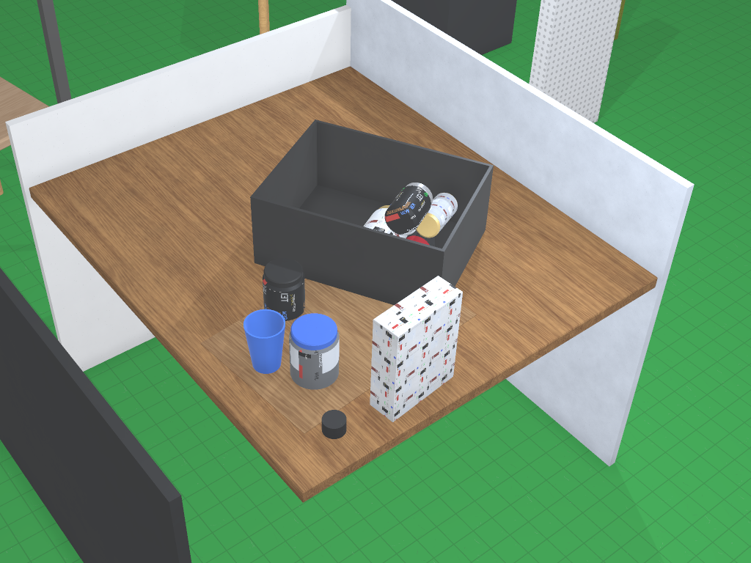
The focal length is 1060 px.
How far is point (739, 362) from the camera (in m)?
2.843
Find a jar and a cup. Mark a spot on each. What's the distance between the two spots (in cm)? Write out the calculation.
Jar: pixel (408, 209), depth ≈ 200.5 cm
Cup: pixel (265, 339), depth ≈ 186.0 cm
Difference in the image plane ≈ 35.2 cm
Depth difference = 200.5 - 186.0 = 14.5 cm
Distance = √(difference in the image plane² + depth difference²) = √(35.2² + 14.5²) = 38.1 cm
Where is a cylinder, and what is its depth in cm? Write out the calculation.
Position in the image: (334, 424)
Edges: (334, 410), (334, 438)
Size in pixels = 438 - 410 = 28 px
Actual size ≈ 5.0 cm
Depth = focal length · actual size / size in pixels = 1060 · 5.0 / 28 = 189.3 cm
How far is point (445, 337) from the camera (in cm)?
184.0
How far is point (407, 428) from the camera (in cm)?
184.8
